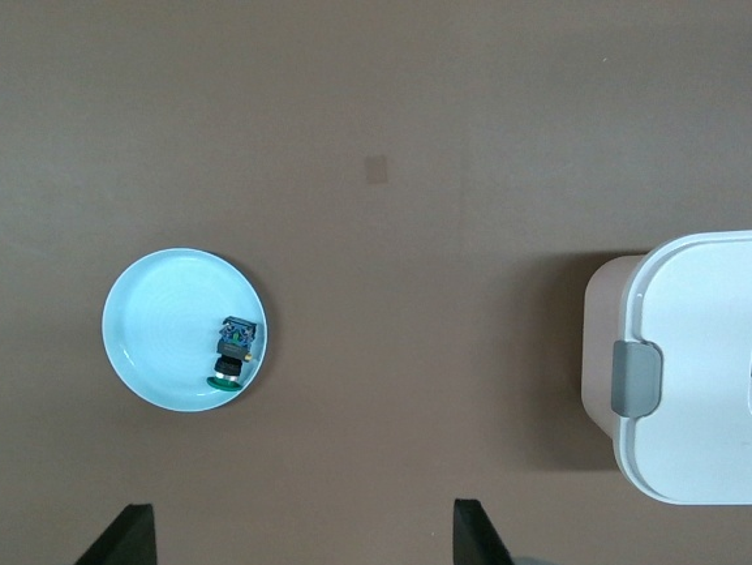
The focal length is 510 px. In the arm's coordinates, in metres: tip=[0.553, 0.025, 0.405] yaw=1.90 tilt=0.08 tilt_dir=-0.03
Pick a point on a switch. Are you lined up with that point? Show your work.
Switch: at (233, 354)
Where the gripper would land: (340, 314)
Error right in the image ≈ -0.115 m
Error up in the image ≈ -0.037 m
Image right, in the arm's axes = (cos(yaw), sin(yaw)) = (cos(1.90), sin(1.90)) = (-0.323, 0.946)
Image up, in the arm's axes = (-sin(yaw), cos(yaw)) = (-0.946, -0.323)
Move = error right × image right + error up × image up = -0.115 × (-0.323, 0.946) + (-0.037) × (-0.946, -0.323) = (0.072, -0.097) m
New position = tip + move = (0.553, 0.025) + (0.072, -0.097) = (0.625, -0.072) m
Length of the move = √(0.072² + (-0.097)²) = 0.121 m
Lined up (within 0.02 m)? 0.121 ≥ 0.02, so no
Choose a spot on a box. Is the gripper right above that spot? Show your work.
Box: at (687, 328)
Where the gripper would land: (340, 314)
Error right in the image ≈ 0.291 m
Error up in the image ≈ 0.008 m, after correcting for the viewing angle (in raw pixels, the point is below the landing spot)
Image right, in the arm's axes = (cos(yaw), sin(yaw)) = (cos(1.90), sin(1.90)) = (-0.323, 0.946)
Image up, in the arm's axes = (-sin(yaw), cos(yaw)) = (-0.946, -0.323)
Move = error right × image right + error up × image up = 0.291 × (-0.323, 0.946) + 0.008 × (-0.946, -0.323) = (-0.102, 0.273) m
New position = tip + move = (0.553, 0.025) + (-0.102, 0.273) = (0.451, 0.298) m
Length of the move = √((-0.102)² + 0.273²) = 0.291 m
Lined up (within 0.02 m)? 0.291 ≥ 0.02, so no
